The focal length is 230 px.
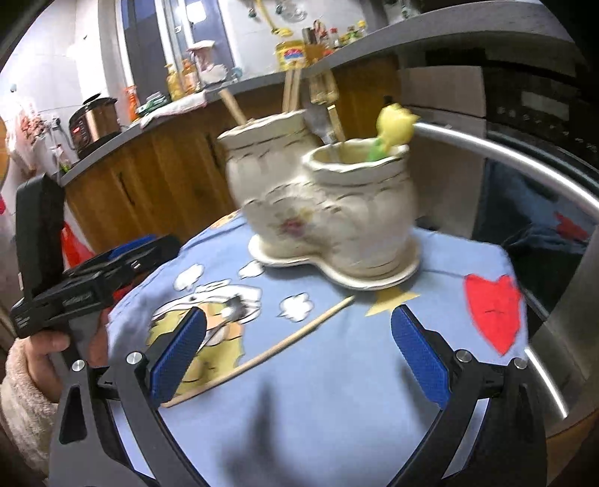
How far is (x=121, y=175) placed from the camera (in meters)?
0.683

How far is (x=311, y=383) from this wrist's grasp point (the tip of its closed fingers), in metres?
0.064

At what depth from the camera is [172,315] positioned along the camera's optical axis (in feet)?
0.741

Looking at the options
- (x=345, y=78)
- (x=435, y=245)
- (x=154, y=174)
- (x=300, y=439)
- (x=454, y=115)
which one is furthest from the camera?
(x=154, y=174)

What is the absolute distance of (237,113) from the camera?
212 mm

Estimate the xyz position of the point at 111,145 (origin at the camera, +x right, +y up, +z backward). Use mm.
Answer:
(-694, 374, -590)

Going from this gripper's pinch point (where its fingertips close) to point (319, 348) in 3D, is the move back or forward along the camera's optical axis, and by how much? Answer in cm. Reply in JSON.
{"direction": "forward", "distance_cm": 3.8}

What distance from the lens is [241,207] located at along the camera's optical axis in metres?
0.206

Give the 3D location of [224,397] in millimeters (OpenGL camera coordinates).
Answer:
(-56, -117, -144)

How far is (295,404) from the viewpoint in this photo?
13.3cm

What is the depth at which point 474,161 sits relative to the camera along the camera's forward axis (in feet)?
0.803

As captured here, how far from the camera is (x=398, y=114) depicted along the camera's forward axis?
11.7 cm

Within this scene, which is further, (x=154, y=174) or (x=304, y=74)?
(x=154, y=174)

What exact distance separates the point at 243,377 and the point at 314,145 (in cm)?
20.4

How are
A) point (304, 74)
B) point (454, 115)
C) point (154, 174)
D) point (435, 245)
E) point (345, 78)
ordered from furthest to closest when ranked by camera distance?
point (154, 174) → point (304, 74) → point (345, 78) → point (454, 115) → point (435, 245)

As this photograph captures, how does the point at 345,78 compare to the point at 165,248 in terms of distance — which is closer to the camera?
the point at 165,248

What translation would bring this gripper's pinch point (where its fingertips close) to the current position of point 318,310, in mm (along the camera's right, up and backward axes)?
(18, -21, -69)

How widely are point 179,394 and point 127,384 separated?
133 millimetres

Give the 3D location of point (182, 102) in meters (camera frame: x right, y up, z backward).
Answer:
(-0.390, 0.488, -0.600)

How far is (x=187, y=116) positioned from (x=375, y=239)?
0.804 meters

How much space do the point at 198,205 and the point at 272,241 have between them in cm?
73.8

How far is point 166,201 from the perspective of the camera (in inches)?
31.33

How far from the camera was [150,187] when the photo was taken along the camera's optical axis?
0.749 m

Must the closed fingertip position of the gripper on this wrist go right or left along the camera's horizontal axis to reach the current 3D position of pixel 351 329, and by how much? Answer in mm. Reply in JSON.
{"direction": "right", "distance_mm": 43}

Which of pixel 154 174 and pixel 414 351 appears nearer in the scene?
pixel 414 351

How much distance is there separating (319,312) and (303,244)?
0.213ft

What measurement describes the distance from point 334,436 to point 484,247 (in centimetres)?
24.0
